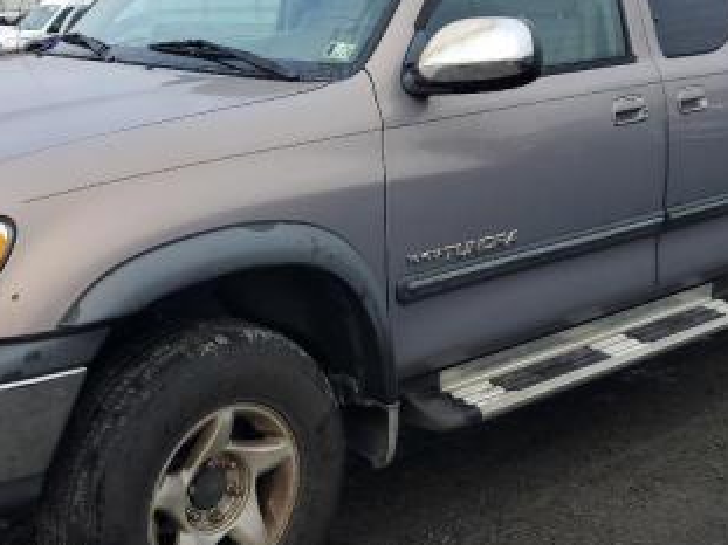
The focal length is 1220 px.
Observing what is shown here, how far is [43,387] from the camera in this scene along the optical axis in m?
2.66

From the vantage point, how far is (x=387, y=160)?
131 inches

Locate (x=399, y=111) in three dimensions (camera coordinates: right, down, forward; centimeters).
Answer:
(10, -45, 337)

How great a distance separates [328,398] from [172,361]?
21.1 inches

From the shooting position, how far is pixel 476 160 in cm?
356

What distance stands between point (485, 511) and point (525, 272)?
804mm

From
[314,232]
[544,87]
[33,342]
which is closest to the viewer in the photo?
[33,342]

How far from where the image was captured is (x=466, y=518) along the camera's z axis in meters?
3.95

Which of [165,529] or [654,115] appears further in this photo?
[654,115]

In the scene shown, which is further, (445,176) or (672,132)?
(672,132)

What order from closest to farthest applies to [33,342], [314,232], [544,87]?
[33,342]
[314,232]
[544,87]

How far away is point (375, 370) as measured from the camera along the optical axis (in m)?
3.38

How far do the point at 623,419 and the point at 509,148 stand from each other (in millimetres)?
1602

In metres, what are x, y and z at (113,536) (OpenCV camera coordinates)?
(-0.58, 0.61, 2.80)

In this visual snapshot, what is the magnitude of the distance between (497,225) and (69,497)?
153 centimetres

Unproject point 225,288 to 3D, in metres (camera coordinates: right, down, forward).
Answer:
(-0.37, 0.04, 3.20)

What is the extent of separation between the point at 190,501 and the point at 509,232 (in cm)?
129

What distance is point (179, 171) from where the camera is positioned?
9.51 ft

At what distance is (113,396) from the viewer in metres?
2.80

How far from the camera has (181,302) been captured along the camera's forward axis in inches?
121

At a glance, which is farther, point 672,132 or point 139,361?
point 672,132

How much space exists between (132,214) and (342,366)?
2.96 ft

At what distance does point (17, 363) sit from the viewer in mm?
2618
